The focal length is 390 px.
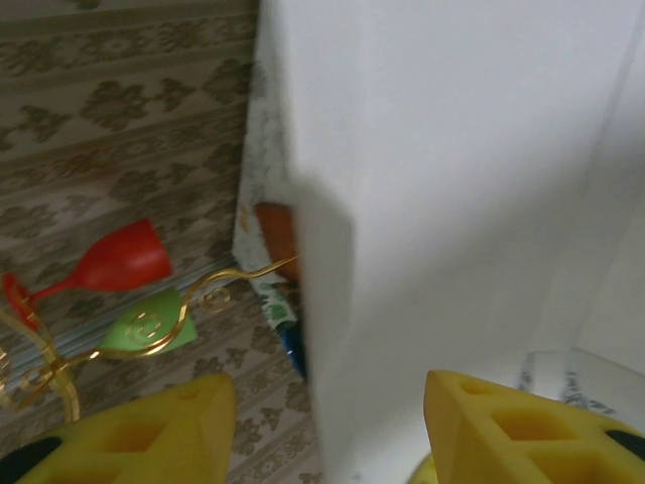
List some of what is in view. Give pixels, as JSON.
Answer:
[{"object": "white panel", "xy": [433, 182]}]

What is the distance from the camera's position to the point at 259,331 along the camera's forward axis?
86.6 centimetres

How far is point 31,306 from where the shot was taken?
453 millimetres

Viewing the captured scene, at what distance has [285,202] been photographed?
0.55 m

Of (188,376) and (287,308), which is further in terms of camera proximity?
(188,376)

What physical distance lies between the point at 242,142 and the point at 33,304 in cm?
34.2

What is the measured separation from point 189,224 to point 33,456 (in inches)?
26.39

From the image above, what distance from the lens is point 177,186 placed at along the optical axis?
0.59 metres

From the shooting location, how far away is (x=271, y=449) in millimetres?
756

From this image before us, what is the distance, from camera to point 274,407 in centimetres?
79.5

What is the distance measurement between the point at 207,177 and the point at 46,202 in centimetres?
21.7

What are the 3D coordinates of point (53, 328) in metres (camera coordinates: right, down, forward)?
(-0.489, 0.156, 0.701)

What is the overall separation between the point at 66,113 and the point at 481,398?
0.47m

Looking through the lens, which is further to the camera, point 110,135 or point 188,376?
point 188,376

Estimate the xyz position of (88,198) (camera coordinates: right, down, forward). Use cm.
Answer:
(-30.8, -5.7, 50.7)

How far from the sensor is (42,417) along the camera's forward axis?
0.69 metres

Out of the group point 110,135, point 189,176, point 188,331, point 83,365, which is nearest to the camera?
point 110,135

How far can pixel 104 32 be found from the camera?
357mm
